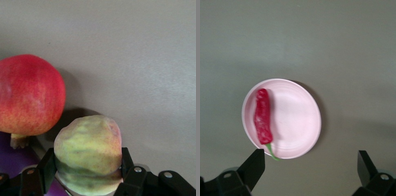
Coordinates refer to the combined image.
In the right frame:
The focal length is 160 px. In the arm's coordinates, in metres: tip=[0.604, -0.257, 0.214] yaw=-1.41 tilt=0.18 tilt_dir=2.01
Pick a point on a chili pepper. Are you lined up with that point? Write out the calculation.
Chili pepper: pixel (263, 117)
Going straight down, the gripper lands at: (332, 113)
Gap right in the picture ≈ -0.161 m
Gap up in the picture ≈ -0.006 m
Picture right, in the arm's axes = (cos(yaw), sin(yaw)) = (cos(-1.41), sin(-1.41)) = (0.160, -0.987)
Picture up, in the arm's axes = (-sin(yaw), cos(yaw)) = (0.987, 0.160)
Move = gap right · picture right + gap up · picture up = -0.161 · (0.160, -0.987) + (-0.006) · (0.987, 0.160) = (-0.032, 0.158) m
Goal = tip + move = (0.604, -0.257) + (-0.032, 0.158) = (0.572, -0.099) m
Length of the move = √((-0.032)² + 0.158²) = 0.161 m
Lined up (within 0.02 m)? 0.161 ≥ 0.02, so no
